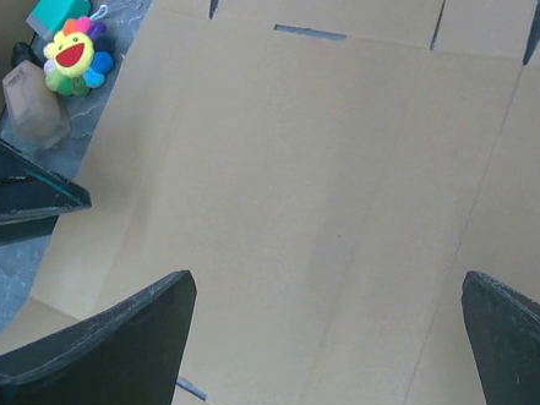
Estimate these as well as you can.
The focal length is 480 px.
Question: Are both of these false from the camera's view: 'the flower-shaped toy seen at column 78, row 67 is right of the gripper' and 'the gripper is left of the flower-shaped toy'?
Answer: yes

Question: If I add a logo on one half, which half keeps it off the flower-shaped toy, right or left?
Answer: right

